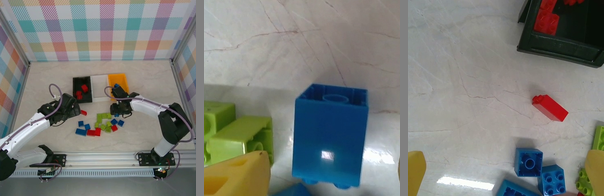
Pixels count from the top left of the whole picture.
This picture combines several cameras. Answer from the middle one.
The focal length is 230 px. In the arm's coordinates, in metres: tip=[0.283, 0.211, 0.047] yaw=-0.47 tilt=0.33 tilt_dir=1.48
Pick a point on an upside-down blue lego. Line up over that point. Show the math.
Upside-down blue lego: at (331, 134)
Where the gripper would land: (334, 156)
Offset right in the image ≈ -0.001 m
Offset up in the image ≈ 0.012 m
Image right, in the arm's axes = (cos(yaw), sin(yaw)) = (cos(-0.47), sin(-0.47)) = (0.892, -0.453)
Image up, in the arm's axes = (-sin(yaw), cos(yaw)) = (0.453, 0.892)
Move = offset right · image right + offset up · image up = -0.001 · (0.892, -0.453) + 0.012 · (0.453, 0.892) = (0.005, 0.011) m
Goal = tip + move = (0.283, 0.211) + (0.005, 0.011) = (0.288, 0.222) m
Distance to move = √(0.005² + 0.011²) = 0.012 m
Lined up to begin with (within 0.02 m)? 0.012 < 0.02, so yes
